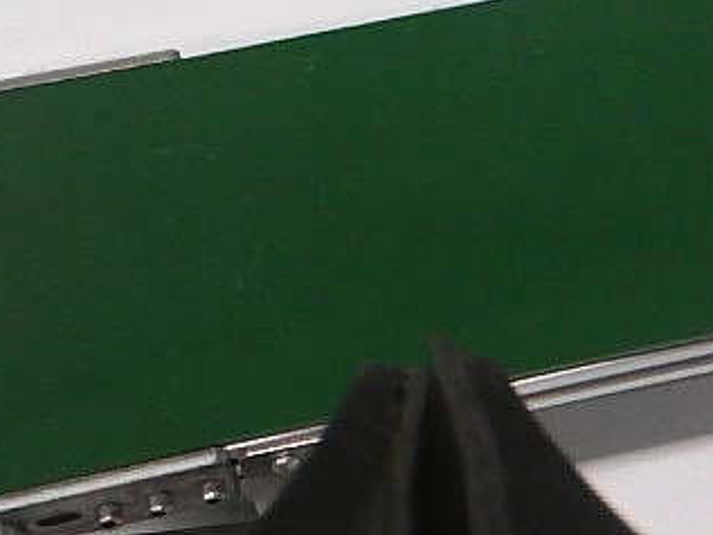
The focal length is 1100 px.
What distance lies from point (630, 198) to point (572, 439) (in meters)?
0.080

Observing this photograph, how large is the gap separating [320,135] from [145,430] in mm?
112

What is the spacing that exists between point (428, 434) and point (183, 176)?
26.8cm

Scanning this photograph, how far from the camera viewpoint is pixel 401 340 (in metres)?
0.325

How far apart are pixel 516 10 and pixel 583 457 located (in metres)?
0.158

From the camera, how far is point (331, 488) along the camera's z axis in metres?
0.089

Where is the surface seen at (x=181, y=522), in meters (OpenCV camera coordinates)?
(-0.049, 0.071, 0.319)

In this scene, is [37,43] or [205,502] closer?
[205,502]

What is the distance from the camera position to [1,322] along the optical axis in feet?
1.122

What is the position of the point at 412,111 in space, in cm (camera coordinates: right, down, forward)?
(1.9, -5.3, 37.0)

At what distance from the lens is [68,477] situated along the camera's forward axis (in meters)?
0.313

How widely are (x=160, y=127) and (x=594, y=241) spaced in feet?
0.495

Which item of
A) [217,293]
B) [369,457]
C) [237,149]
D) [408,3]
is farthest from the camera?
[408,3]

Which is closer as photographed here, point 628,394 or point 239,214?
point 628,394

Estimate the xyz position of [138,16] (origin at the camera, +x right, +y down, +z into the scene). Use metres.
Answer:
(-0.099, -0.114, 0.500)

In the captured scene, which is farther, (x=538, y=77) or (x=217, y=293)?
(x=538, y=77)

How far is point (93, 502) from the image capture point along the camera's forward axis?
0.314m

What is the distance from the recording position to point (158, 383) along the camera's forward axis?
0.326 metres

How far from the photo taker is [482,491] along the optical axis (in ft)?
0.287

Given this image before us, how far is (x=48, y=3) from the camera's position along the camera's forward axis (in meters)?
0.509

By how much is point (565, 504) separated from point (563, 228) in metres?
0.261

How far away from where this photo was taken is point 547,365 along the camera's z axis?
1.039 feet

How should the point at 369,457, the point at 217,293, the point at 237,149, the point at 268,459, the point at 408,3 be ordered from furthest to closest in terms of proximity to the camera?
the point at 408,3
the point at 237,149
the point at 217,293
the point at 268,459
the point at 369,457
